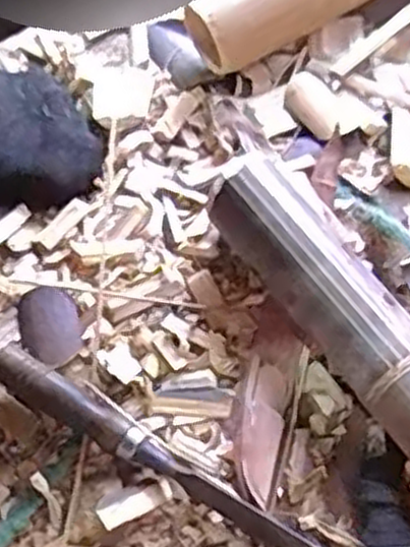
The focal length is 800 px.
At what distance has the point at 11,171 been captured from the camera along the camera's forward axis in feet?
1.970

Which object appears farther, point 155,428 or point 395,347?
point 155,428

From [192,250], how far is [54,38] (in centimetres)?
22.4

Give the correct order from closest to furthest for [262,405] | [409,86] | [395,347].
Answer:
[395,347] → [262,405] → [409,86]

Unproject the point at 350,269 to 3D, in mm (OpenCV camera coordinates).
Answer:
(90, -2, 490)

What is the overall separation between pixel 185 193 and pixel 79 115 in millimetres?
100

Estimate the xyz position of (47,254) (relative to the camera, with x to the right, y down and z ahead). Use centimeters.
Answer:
(-10.9, -1.2, 57.9)

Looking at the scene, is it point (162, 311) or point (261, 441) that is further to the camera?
point (162, 311)

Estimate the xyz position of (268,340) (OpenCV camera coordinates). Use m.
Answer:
(0.042, 0.044, 0.529)

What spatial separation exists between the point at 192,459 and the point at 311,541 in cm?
9.0

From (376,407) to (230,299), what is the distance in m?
0.134

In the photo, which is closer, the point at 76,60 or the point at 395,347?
the point at 395,347

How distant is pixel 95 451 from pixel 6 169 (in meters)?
0.218

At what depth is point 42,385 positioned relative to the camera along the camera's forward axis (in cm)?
51.0

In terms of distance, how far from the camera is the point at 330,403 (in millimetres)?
507

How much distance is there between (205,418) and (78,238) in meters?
0.164

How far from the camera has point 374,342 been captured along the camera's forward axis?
1.520 ft

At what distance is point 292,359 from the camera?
0.523 meters

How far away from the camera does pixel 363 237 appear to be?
55.6 centimetres

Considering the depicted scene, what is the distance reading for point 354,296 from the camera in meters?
0.476

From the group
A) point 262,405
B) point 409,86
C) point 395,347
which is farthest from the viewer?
point 409,86

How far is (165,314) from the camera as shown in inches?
21.49

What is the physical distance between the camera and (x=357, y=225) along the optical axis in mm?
563
